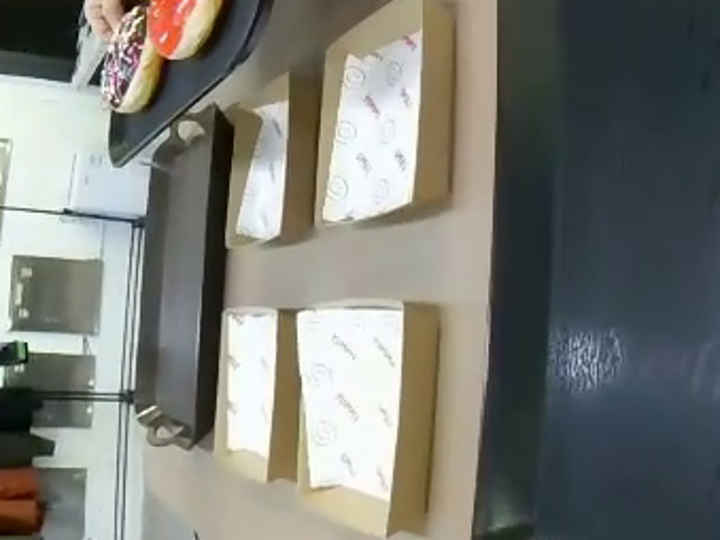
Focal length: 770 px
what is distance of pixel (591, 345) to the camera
About 35.4 centimeters.

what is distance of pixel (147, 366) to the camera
About 103.8 centimeters.

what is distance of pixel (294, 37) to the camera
About 72.3 centimeters.

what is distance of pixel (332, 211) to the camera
About 57.1 centimeters.

